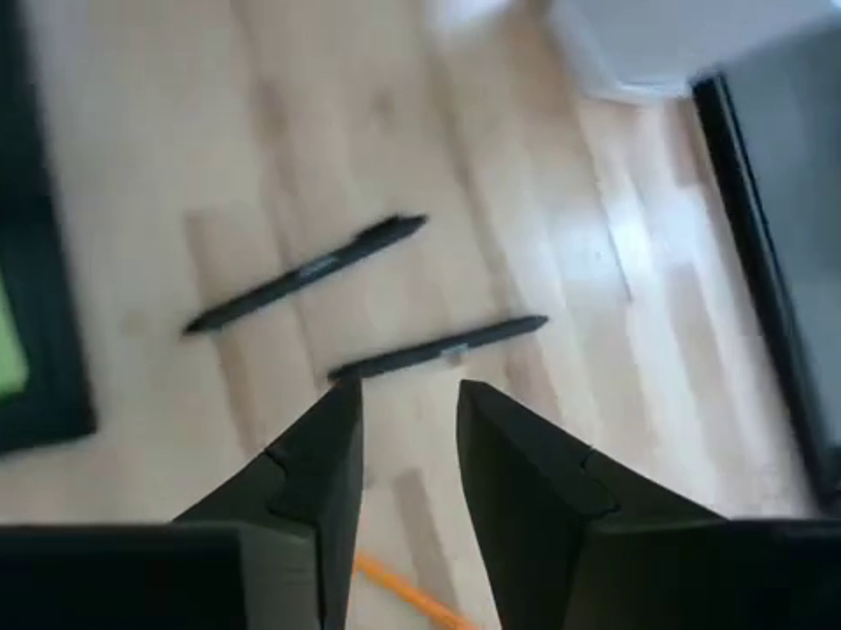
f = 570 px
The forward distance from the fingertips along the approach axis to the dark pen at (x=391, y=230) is 214 mm.
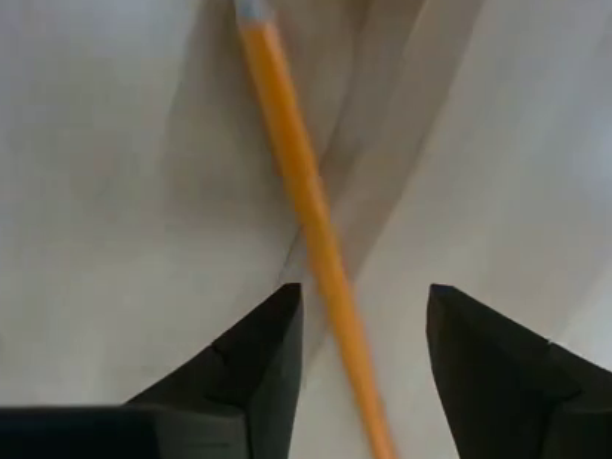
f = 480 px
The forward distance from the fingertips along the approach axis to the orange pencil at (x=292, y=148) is 13 mm.
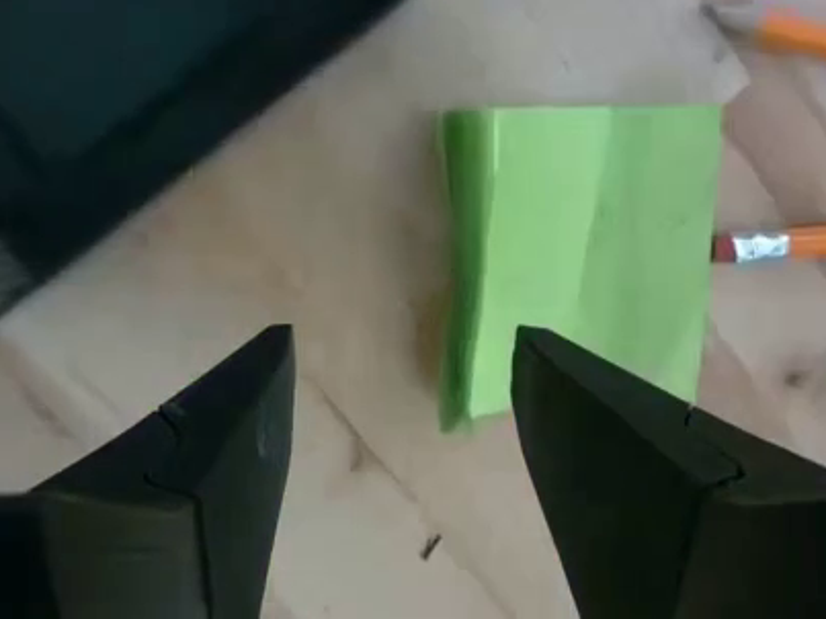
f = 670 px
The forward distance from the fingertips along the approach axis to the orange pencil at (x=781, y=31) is 71 mm.
